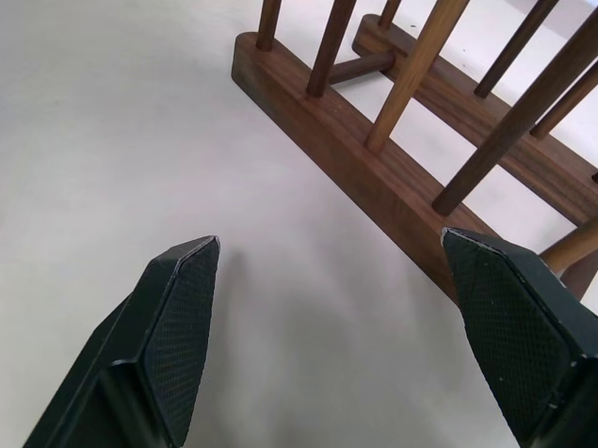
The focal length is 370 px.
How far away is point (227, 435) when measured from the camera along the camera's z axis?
3.60 inches

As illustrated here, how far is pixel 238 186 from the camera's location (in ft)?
0.480

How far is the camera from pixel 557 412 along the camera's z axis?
6.1 cm

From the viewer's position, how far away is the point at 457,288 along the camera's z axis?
95 mm

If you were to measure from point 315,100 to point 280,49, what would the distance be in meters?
0.040

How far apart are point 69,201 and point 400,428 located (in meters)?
0.124

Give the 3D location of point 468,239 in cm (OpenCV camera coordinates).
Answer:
(4.1, 0.4, 9.1)

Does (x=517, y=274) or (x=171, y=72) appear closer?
(x=517, y=274)

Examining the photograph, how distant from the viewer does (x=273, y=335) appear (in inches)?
4.34

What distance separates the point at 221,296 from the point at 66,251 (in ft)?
0.161

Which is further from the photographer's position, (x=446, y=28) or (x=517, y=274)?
(x=446, y=28)

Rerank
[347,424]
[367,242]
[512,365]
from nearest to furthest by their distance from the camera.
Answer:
[512,365] → [347,424] → [367,242]

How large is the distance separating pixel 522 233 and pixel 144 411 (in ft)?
0.584

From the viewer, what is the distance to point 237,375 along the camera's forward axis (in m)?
0.101

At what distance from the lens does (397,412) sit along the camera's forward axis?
0.342 ft

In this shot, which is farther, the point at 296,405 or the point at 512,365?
the point at 296,405

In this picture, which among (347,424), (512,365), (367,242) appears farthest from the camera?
(367,242)

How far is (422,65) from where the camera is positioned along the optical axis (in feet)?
0.420

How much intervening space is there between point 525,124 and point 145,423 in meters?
0.122

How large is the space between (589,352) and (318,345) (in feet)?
0.229

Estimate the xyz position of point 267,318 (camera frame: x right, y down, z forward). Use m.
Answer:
(-0.009, 0.029, 0.113)

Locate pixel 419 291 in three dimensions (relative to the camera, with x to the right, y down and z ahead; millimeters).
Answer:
(45, 25, 138)

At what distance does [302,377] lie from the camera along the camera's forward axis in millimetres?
105
